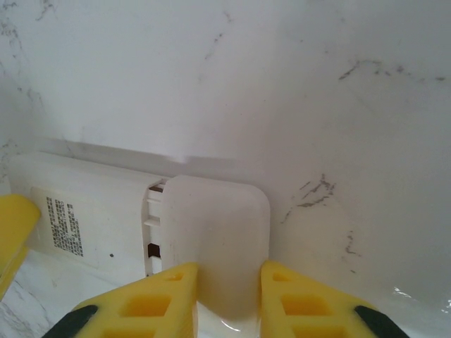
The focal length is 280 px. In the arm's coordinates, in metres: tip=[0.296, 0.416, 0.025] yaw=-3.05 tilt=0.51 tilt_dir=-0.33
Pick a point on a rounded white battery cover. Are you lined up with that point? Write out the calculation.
Rounded white battery cover: pixel (218, 225)
Going straight down, the gripper lands at: (227, 278)
Offset right in the image ≈ -0.003 m
Offset up in the image ≈ 0.019 m
Image right, in the arm's axes = (cos(yaw), sin(yaw)) = (cos(-3.05), sin(-3.05)) = (-0.996, -0.091)
Image up, in the arm's axes = (-sin(yaw), cos(yaw)) = (0.091, -0.996)
Move = offset right · image right + offset up · image up = -0.003 · (-0.996, -0.091) + 0.019 · (0.091, -0.996) = (0.005, -0.019) m
Goal = tip + move = (0.296, 0.416) + (0.005, -0.019) = (0.301, 0.397) m
Length of the move = √(0.005² + (-0.019)²) = 0.01965 m
Lined up (within 0.02 m)? 0.01965 < 0.02, so yes
